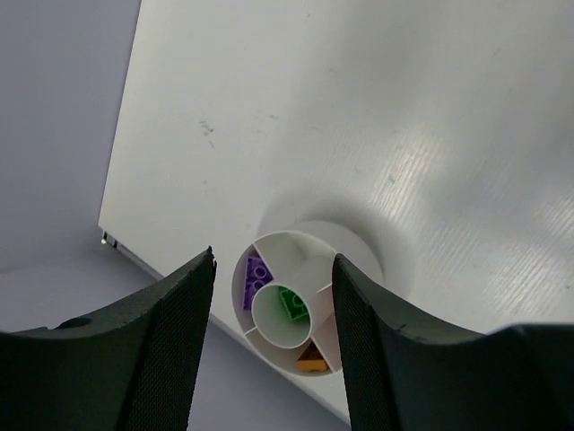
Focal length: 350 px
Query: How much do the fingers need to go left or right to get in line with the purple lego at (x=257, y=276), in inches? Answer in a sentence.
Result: Lining my fingers up with the purple lego at (x=257, y=276) takes a sideways move of 1.0 inches left.
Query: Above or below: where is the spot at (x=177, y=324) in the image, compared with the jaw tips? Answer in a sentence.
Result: The spot at (x=177, y=324) appears below the jaw tips in the image.
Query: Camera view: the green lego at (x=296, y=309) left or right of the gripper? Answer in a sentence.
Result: To center on the green lego at (x=296, y=309), the arm must translate right.
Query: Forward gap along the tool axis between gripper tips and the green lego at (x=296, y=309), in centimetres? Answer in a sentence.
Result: Measured along the approach axis, the fingertips are short of the green lego at (x=296, y=309) by 7.8 centimetres.
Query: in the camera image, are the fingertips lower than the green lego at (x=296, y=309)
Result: No.
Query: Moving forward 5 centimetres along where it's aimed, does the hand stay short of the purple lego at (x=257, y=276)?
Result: yes
